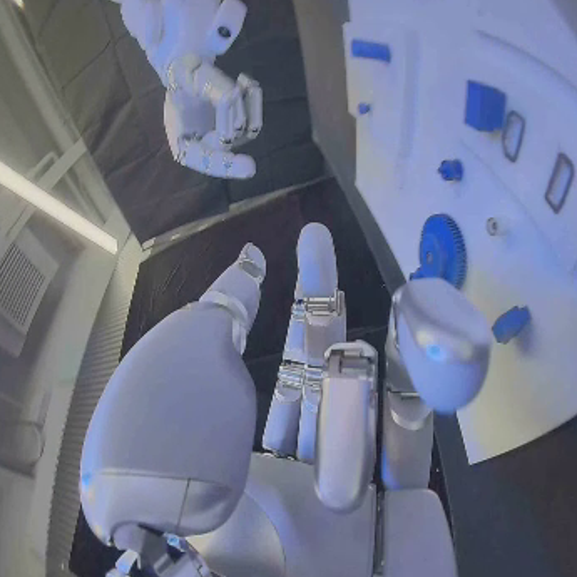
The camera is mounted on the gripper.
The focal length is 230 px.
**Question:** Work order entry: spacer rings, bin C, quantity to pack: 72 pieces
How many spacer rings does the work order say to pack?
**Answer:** 72 pieces

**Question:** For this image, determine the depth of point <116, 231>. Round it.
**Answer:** 167 centimetres

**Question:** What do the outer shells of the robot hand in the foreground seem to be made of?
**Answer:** They seem to be made of smooth, hard plastic.

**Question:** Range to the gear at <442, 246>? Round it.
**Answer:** 18 centimetres

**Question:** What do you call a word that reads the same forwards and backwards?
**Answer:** A palindrome

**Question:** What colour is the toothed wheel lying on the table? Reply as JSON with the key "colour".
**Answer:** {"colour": "blue"}

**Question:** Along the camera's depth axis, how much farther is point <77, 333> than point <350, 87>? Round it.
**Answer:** 81 centimetres

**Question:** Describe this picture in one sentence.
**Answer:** A pale robot hand reaches out beside a white table scattered with small parts, with another robot hand visible at the top.

